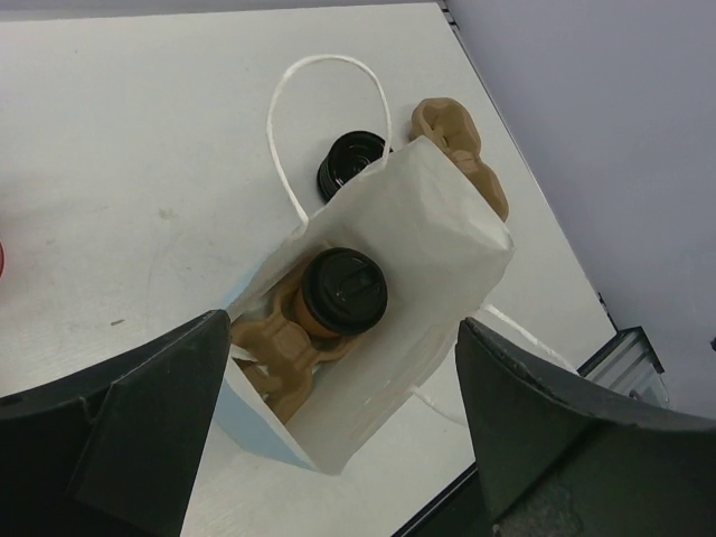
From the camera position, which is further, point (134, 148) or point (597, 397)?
point (134, 148)

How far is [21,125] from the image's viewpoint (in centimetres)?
45.0

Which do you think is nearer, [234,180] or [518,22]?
[234,180]

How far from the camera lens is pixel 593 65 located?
71.2 centimetres

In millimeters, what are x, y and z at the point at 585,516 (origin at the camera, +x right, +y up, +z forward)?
(35, -37, 67)

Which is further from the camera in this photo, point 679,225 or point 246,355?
point 679,225

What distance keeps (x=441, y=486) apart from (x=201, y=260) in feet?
1.310

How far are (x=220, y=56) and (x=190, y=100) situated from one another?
0.086 metres

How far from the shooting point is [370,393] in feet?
1.029

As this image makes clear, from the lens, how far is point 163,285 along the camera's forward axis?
0.468 m

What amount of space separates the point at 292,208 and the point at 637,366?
67.3cm

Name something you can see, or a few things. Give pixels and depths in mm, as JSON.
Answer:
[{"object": "lidded coffee", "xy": [345, 293], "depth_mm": 421}, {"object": "cardboard carrier", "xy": [278, 349], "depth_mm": 446}, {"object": "open blue bag", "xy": [439, 252], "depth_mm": 386}]

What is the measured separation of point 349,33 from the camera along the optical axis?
0.700m

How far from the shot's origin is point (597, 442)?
0.061 m

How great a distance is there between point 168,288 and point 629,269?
2.475ft

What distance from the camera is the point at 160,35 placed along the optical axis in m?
0.551

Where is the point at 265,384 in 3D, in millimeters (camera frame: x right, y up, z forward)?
(-88, -108, 429)

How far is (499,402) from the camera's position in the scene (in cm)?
10.3
